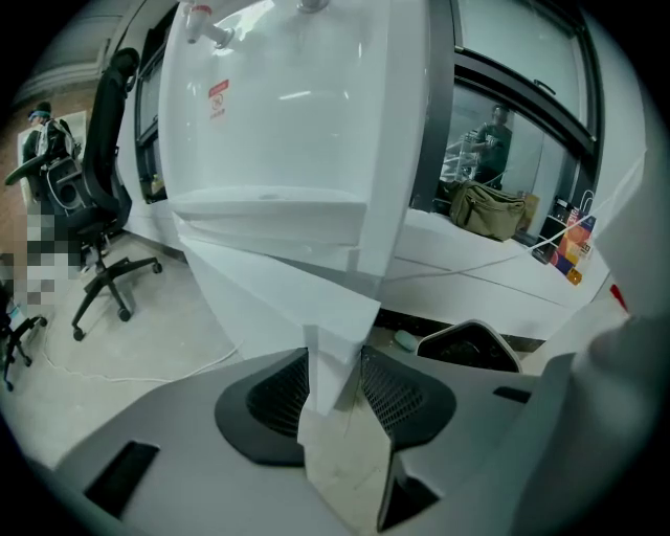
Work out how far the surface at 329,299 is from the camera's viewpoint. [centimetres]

10.5 cm

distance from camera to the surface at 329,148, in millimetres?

103 mm

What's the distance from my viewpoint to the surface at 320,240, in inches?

4.6 in

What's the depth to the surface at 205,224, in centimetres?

12.2 cm

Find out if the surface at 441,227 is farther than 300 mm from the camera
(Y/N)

Y

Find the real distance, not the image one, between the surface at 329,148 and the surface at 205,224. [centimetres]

12.9 cm

